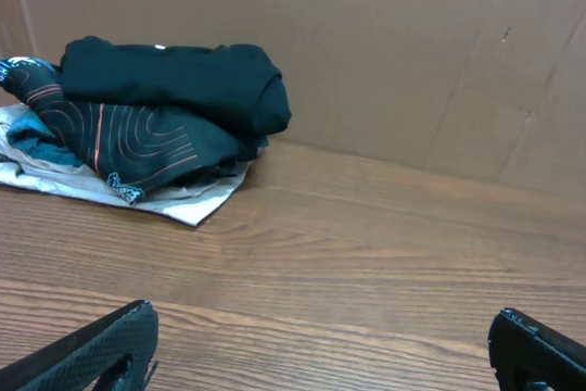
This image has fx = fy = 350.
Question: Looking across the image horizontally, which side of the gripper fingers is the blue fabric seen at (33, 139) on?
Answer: left

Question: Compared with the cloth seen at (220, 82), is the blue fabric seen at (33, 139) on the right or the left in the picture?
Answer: left

